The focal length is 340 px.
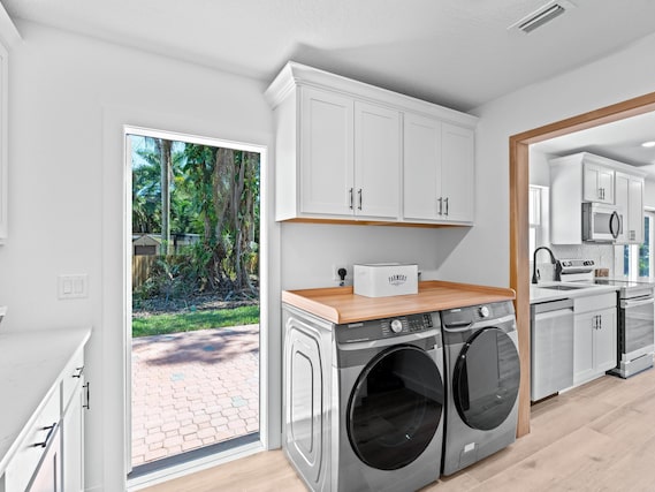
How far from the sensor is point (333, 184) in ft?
6.80

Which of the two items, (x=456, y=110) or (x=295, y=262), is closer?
(x=295, y=262)

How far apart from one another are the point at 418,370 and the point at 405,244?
48.6 inches

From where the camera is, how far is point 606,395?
10.00 ft

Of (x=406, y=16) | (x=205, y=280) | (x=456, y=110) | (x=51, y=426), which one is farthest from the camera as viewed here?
(x=456, y=110)

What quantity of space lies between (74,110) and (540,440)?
3549 millimetres

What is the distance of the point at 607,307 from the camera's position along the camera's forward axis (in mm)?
3355

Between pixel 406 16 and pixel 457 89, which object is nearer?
pixel 406 16

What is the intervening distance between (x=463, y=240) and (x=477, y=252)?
16 cm

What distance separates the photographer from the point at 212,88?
2.08 m

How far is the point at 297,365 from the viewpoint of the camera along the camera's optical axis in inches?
80.0

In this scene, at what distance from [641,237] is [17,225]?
642 cm

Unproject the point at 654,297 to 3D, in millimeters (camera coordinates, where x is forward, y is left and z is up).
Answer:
(3910, -3859, -612)

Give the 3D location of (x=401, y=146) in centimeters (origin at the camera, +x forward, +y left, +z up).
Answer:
(232, -51, 69)

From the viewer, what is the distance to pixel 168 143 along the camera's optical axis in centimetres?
214

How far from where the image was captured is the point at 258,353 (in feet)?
7.93

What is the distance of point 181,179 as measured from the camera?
219 centimetres

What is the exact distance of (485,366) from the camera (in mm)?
2077

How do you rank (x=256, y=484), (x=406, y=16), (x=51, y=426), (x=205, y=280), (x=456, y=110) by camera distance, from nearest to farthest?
1. (x=51, y=426)
2. (x=406, y=16)
3. (x=256, y=484)
4. (x=205, y=280)
5. (x=456, y=110)

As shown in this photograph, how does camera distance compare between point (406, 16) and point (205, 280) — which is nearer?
point (406, 16)

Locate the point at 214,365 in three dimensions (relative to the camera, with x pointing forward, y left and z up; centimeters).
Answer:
(244, 81, -87)

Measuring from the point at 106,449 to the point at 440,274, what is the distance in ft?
8.57

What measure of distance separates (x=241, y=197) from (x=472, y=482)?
2.29 meters
